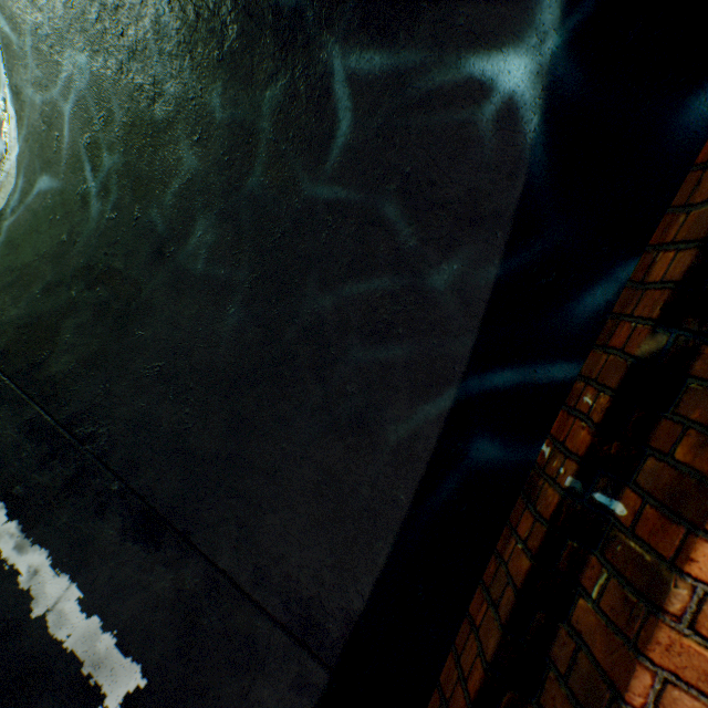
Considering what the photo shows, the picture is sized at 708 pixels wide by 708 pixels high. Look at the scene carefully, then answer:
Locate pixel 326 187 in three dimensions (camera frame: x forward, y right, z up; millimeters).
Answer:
(1660, -127, 781)

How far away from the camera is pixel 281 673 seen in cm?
128

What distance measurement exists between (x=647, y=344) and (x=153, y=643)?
1949 mm

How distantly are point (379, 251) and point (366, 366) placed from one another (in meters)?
0.52

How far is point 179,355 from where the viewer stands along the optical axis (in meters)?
1.99

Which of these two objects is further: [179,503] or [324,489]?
[179,503]

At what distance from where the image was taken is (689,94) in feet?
3.32

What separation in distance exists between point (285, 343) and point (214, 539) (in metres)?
0.94

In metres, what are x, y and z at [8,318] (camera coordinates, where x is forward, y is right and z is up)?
(2.49, -2.43, 0.25)

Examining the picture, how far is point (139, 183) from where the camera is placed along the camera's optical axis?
2.26m

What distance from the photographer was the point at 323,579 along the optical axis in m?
1.41

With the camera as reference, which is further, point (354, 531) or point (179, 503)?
point (179, 503)

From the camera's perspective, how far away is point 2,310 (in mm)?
2539

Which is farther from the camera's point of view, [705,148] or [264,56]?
[264,56]

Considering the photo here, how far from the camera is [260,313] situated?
1855mm

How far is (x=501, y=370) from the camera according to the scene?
1385 millimetres

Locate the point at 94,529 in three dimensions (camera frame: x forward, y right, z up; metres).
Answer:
(1.64, -1.20, -0.81)

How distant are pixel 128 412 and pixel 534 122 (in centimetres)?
228

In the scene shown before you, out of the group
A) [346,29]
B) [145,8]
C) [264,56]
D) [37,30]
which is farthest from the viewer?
[37,30]

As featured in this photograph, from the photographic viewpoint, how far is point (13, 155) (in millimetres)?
2932

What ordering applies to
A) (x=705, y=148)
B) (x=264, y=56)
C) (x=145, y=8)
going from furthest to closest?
(x=145, y=8)
(x=264, y=56)
(x=705, y=148)

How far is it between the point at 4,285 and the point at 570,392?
3704 mm

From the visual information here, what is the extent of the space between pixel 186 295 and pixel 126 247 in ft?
2.18
